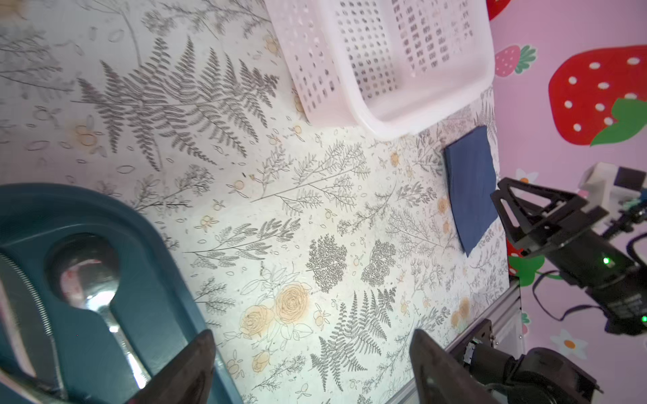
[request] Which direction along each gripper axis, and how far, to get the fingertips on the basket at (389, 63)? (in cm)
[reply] 11.6cm to the right, 12.2cm up and 32.5cm forward in the hand's frame.
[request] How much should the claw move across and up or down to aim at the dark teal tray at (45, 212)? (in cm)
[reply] The move is 17.1cm to the left and 2.3cm up.
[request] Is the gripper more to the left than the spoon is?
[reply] No.
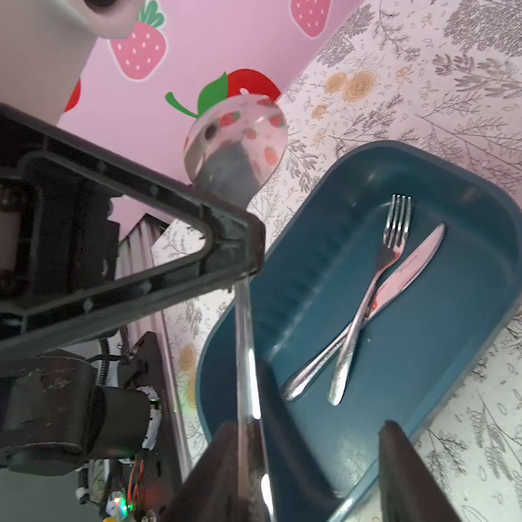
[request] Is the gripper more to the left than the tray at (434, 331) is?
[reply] Yes.
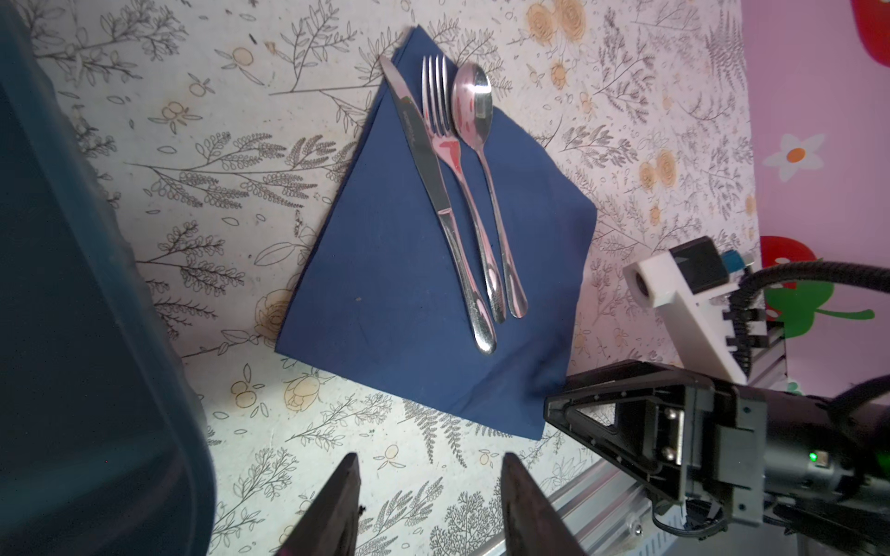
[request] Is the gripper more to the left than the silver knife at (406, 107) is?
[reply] No.
